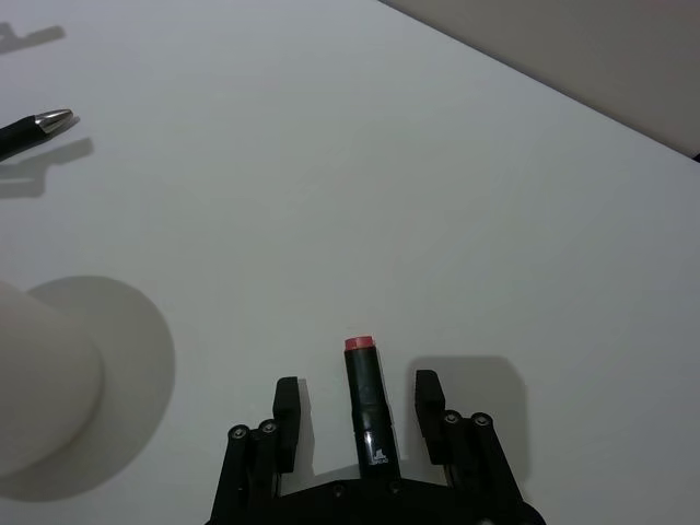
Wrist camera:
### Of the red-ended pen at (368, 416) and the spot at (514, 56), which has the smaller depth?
The red-ended pen at (368, 416).

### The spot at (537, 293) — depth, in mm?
208 millimetres.

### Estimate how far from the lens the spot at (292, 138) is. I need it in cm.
23.7 centimetres.

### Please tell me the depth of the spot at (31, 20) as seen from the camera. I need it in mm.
267 millimetres.

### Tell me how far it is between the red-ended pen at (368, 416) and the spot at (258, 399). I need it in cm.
4.8 centimetres.

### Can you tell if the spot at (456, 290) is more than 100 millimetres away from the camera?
Yep.

